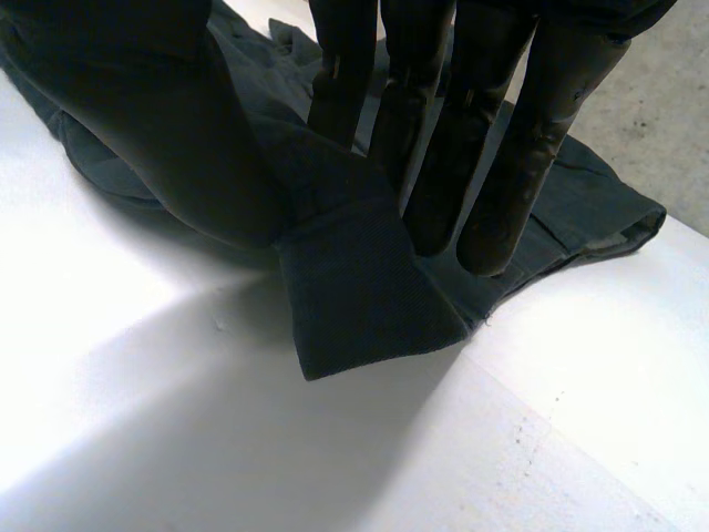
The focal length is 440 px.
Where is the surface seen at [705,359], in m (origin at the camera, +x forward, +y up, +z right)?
(0.266, -0.060, 0.218)

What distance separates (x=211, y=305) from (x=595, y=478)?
15.4cm

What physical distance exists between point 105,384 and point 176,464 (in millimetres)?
32

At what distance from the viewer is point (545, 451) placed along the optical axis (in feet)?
0.523

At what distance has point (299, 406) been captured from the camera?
138mm

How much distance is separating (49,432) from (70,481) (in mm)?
14

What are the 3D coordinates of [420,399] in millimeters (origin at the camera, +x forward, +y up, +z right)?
(158, -50, 25)

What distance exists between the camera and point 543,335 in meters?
0.219

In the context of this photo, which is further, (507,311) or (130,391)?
(507,311)

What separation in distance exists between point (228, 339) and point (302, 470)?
0.163 ft

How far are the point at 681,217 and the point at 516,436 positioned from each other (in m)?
0.574

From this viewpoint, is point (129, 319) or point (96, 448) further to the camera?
point (129, 319)

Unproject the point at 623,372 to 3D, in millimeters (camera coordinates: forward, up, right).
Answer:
(219, -56, 138)

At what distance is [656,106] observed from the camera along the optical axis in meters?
0.555

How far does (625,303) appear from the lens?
0.286 meters

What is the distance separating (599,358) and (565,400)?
0.050 metres

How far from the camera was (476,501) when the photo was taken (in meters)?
0.133

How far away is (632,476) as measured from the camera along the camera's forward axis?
6.56 inches

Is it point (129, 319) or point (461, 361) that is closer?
point (129, 319)

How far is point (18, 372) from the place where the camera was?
0.117m

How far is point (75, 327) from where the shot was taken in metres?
0.133

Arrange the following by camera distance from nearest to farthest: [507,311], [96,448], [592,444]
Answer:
[96,448] → [592,444] → [507,311]

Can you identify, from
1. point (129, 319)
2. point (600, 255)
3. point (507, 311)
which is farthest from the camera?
point (600, 255)
